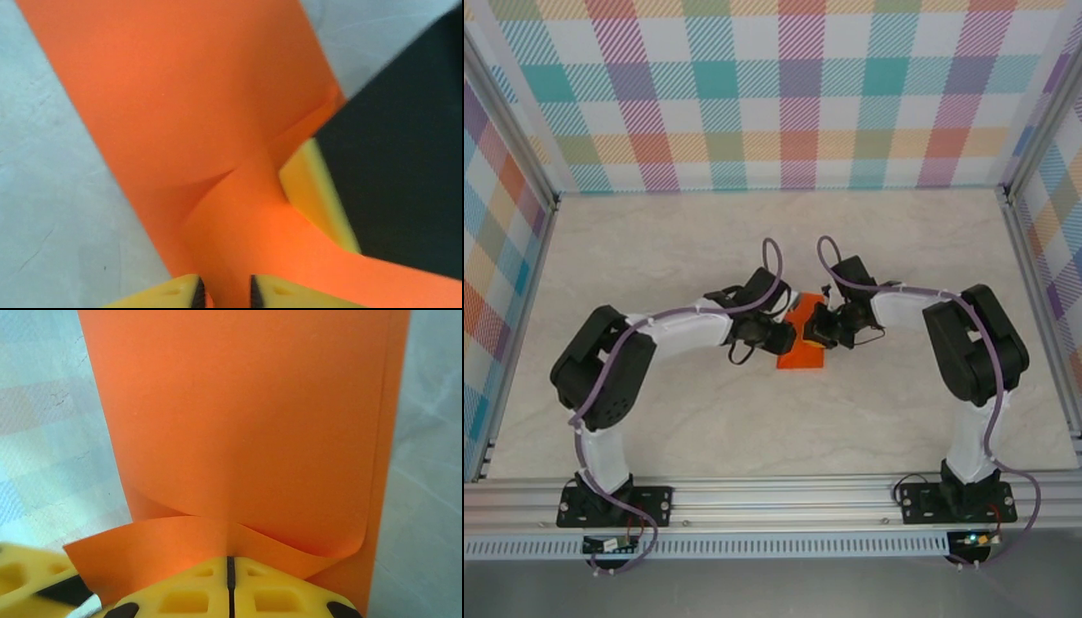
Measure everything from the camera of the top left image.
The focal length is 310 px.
- In this picture, the paper @ (182, 87) is left of the gripper or right?
- Left.
- What up/down adjustment of the end effector, in its own frame, centers it on the paper @ (182, 87)? A rough figure will do.
- Up 5 cm.
- what depth is the paper @ (182, 87) at
A rough figure will do.
- 11 cm.
